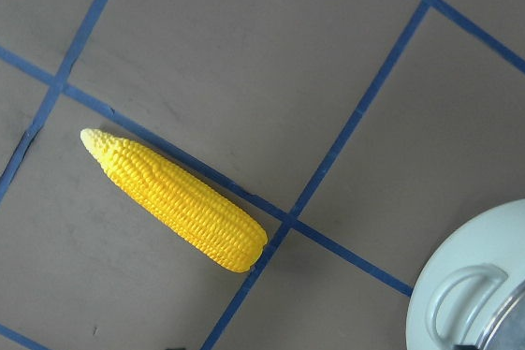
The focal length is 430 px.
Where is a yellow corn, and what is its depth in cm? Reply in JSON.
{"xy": [211, 223], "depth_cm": 36.6}
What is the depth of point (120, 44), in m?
0.38
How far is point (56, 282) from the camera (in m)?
0.41
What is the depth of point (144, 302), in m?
0.42
